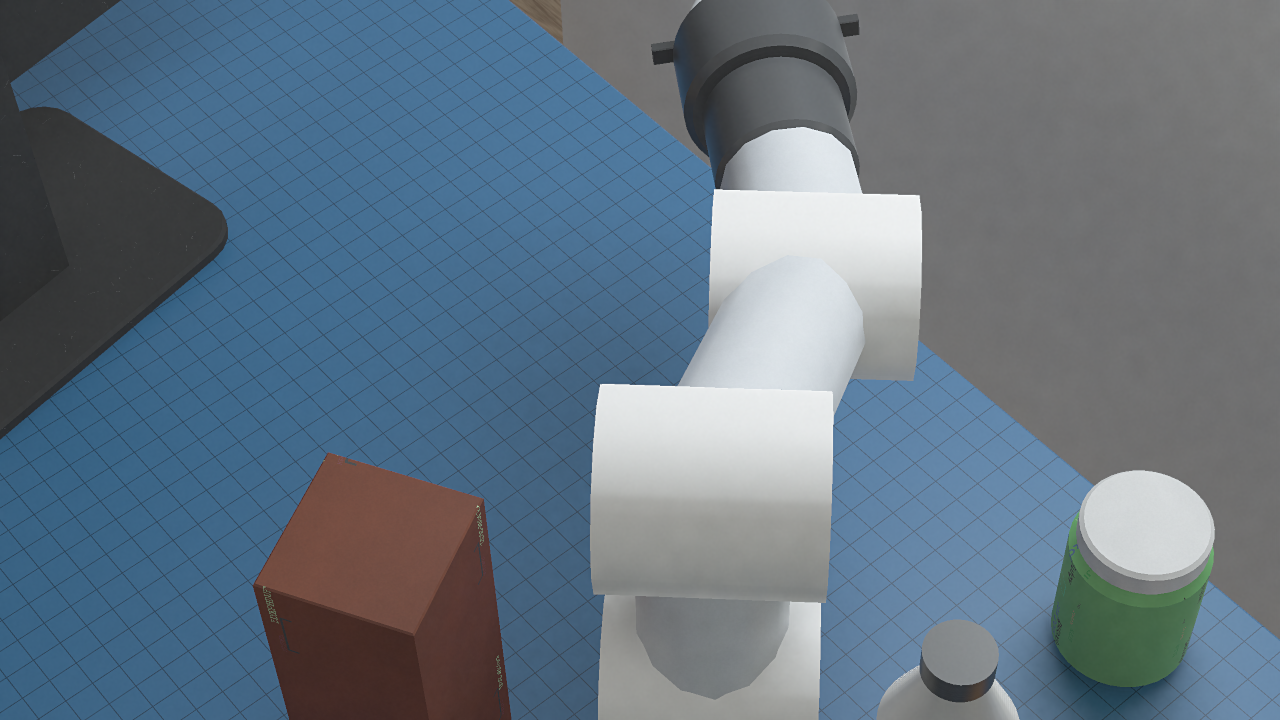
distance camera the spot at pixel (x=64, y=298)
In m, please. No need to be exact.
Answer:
That's 1.3 metres.
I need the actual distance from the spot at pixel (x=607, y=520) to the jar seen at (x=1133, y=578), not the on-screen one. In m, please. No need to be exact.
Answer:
Best guess: 0.3 metres.
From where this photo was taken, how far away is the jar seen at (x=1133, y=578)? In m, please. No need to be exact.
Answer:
Approximately 1.0 metres.
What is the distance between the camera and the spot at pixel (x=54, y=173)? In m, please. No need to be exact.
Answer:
Roughly 1.3 metres from the viewpoint.
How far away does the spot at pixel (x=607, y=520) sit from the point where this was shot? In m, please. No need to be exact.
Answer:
It's 0.8 metres away.
